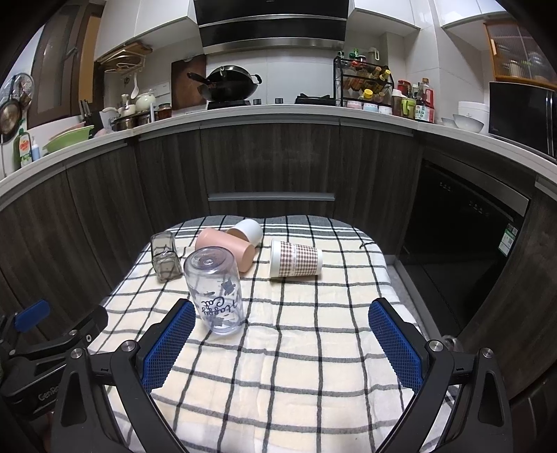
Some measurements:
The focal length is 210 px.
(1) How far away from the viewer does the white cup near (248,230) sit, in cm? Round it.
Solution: 45 cm from the camera.
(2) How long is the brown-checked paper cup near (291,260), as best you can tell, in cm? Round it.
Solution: Roughly 9 cm.
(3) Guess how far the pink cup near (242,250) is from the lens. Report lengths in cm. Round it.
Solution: 39 cm or so.
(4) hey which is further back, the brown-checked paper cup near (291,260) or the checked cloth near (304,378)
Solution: the brown-checked paper cup
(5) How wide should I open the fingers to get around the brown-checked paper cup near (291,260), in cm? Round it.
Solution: 6 cm, roughly.
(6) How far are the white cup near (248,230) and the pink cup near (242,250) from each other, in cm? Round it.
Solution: roughly 7 cm
